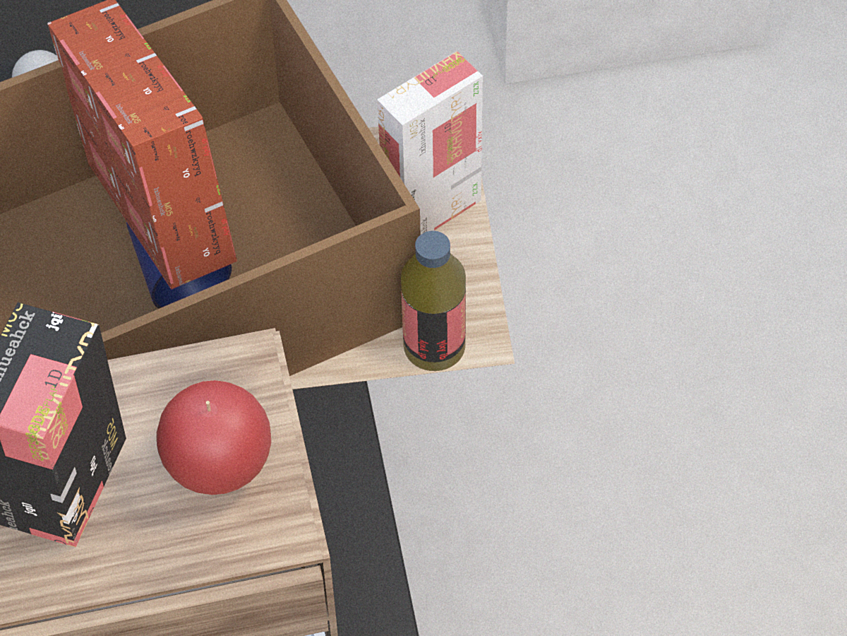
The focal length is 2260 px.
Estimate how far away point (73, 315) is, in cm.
208.3
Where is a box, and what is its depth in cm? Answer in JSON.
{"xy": [144, 142], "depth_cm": 186.9}
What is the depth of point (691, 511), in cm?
293.2
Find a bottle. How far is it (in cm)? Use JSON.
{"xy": [433, 304], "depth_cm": 195.9}
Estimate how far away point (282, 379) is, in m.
1.706
